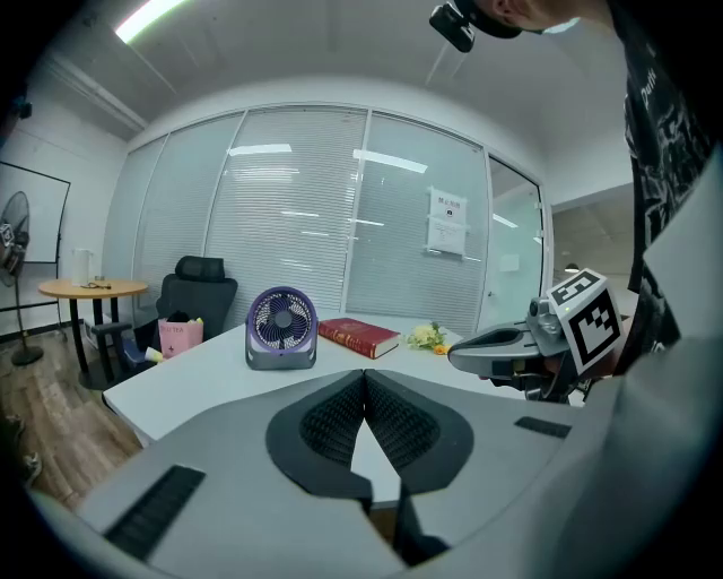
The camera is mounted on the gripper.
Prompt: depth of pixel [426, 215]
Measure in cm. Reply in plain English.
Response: Seen from the camera, pixel [426, 215] lies at a depth of 116.0 cm.

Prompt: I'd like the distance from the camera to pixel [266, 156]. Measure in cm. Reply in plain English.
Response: The distance between the lens and pixel [266, 156] is 100.5 cm.

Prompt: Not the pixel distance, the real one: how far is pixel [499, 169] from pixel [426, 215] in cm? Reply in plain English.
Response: As the crow flies, pixel [499, 169] to pixel [426, 215] is 122.2 cm.

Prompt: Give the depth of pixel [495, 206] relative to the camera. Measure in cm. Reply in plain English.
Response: Pixel [495, 206] has a depth from the camera of 144.0 cm.

